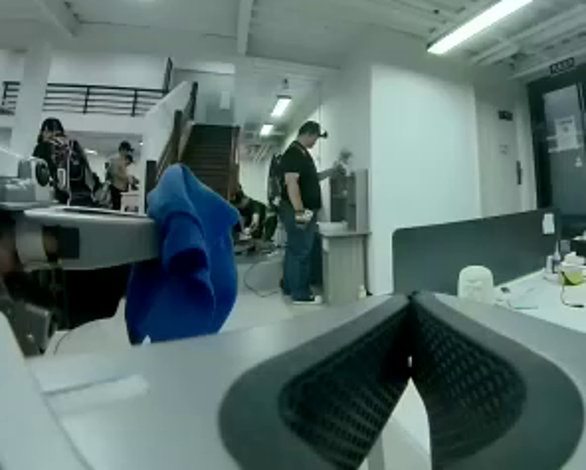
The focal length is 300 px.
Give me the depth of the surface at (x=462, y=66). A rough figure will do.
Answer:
I'd estimate 2.8 metres.
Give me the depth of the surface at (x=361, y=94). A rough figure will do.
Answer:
I'd estimate 2.9 metres.
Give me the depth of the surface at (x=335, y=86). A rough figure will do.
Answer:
I'd estimate 3.6 metres.
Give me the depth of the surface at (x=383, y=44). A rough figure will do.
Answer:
I'd estimate 2.6 metres.
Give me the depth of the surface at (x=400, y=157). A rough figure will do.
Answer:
I'd estimate 2.8 metres.
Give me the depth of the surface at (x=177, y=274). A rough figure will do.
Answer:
I'd estimate 0.2 metres.
